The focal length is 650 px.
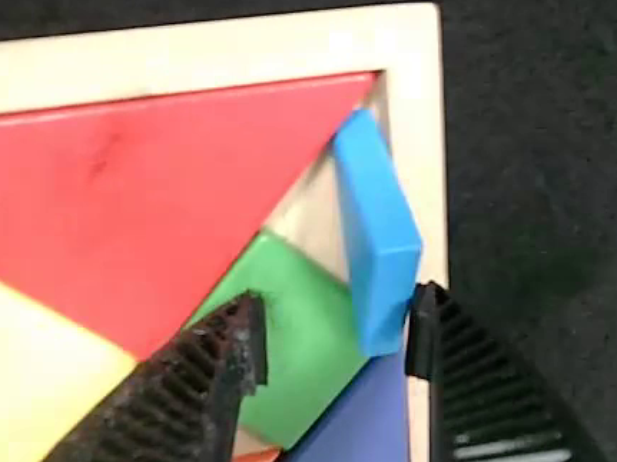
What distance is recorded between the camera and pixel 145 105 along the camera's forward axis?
0.370 feet

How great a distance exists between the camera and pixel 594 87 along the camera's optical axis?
0.14 m

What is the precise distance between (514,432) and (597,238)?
0.08 meters

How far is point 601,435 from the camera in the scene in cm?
17.5

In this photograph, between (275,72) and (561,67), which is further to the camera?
(561,67)

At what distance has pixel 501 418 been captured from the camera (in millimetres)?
94

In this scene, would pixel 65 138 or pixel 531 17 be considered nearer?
pixel 65 138

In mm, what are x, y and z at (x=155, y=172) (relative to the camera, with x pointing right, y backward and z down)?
(-27, -117, -11)

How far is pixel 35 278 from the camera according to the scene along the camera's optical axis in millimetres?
118

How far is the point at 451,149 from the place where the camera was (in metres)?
0.14

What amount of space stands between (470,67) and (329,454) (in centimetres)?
8.9

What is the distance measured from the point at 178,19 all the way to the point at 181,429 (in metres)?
0.07

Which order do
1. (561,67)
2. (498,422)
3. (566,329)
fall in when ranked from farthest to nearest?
(566,329), (561,67), (498,422)

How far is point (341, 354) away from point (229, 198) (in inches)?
1.63

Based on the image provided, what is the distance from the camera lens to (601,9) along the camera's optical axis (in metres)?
0.14

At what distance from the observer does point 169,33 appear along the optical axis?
0.365ft

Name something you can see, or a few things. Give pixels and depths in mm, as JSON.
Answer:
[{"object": "tray", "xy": [158, 49], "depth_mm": 111}]

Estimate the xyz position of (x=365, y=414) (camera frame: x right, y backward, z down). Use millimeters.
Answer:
(13, -143, 40)
